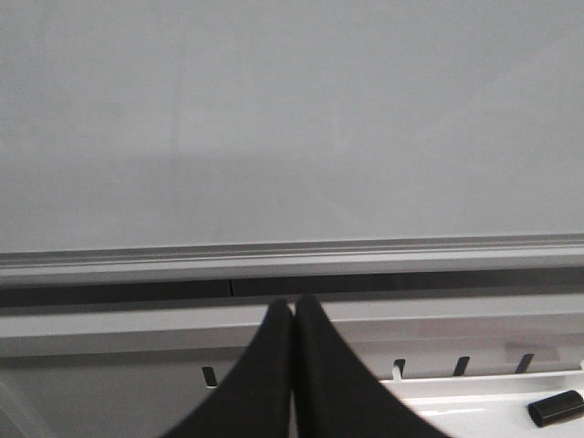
Camera-to-pixel 386,418 range? Reply in plain English.

6.5 cm from the camera.

Camera-to-pixel 387,237 range? Reply in plain English.

21.6 cm from the camera.

Camera-to-pixel 304,399 range? Reply in plain English.

8.0 cm from the camera.

Camera-to-pixel 339,23 range? Reply in plain English.

15.6 cm from the camera.

Camera-to-pixel 323,404 range? Reply in plain English.

6.9 cm from the camera.

Camera-to-pixel 479,27 range? Reply in plain English.

16.0 cm from the camera.

please estimate depth for pixel 259,60
Reply in plain English.

About 16.2 cm from the camera.

